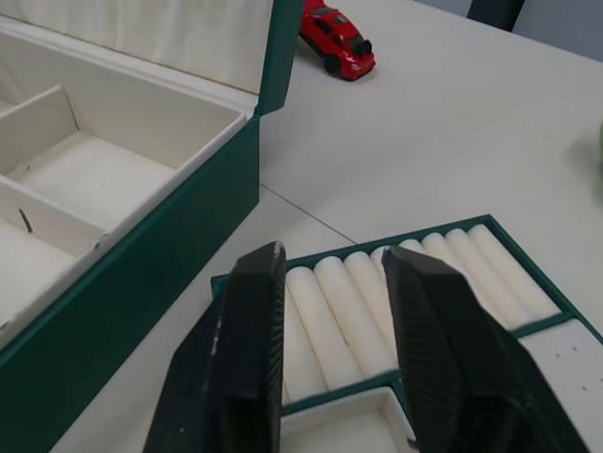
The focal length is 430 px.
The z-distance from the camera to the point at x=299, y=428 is 16.8 cm.
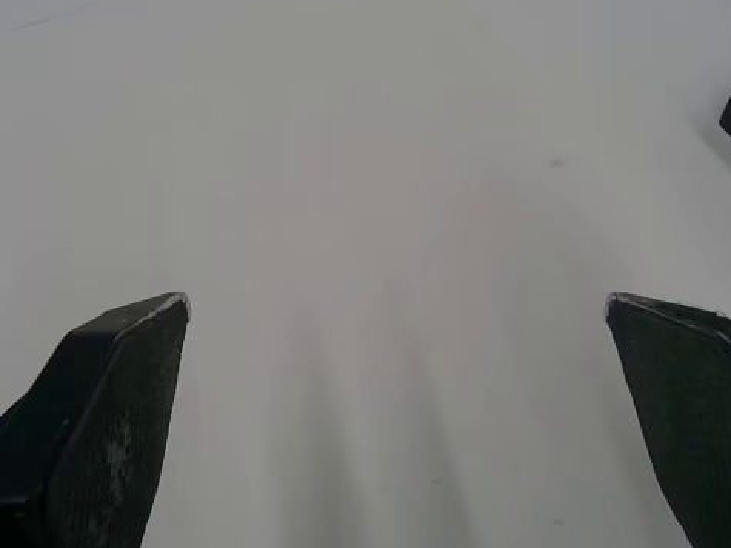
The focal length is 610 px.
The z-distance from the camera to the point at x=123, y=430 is 7.1 cm.
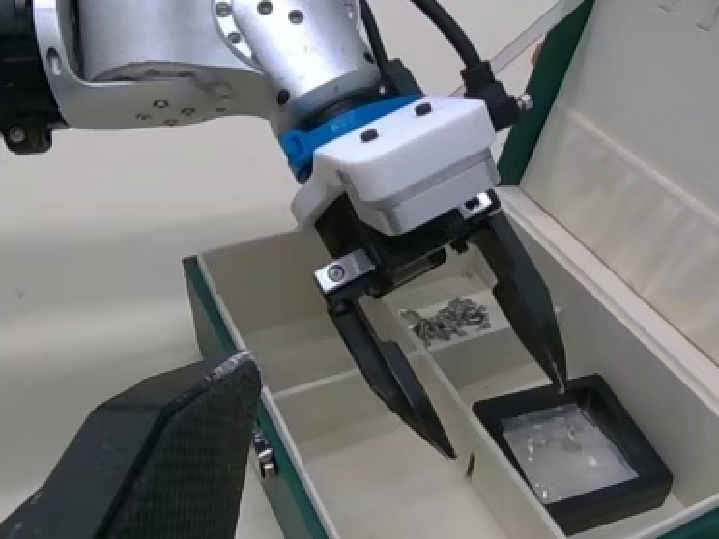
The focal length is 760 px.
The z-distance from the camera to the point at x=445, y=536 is 30.3 cm.
